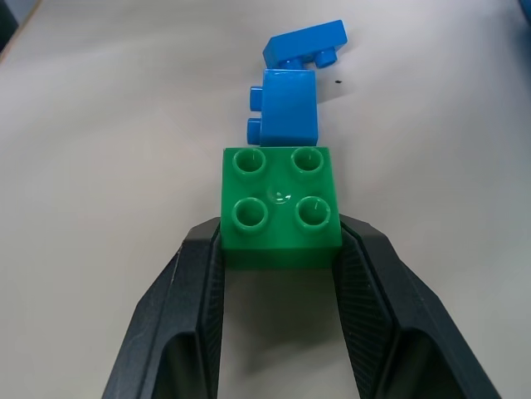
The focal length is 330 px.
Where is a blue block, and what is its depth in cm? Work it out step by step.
Position in the image: (316, 43)
Edges: (264, 60), (347, 39)
Span in pixels = sqrt((347 - 264)^2 + (60 - 39)^2) = 86 px
True span ≈ 3.4 cm
Depth = focal length * true span / span in pixels = 330 * 3.4 / 86 = 13.0 cm
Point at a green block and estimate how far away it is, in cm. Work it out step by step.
Position in the image: (279, 203)
Edges: (281, 147), (281, 268)
Span in pixels = 268 - 147 = 121 px
True span ≈ 3.3 cm
Depth = focal length * true span / span in pixels = 330 * 3.3 / 121 = 9.0 cm
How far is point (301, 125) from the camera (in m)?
0.106
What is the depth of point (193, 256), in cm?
7.0
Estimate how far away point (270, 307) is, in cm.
9.2
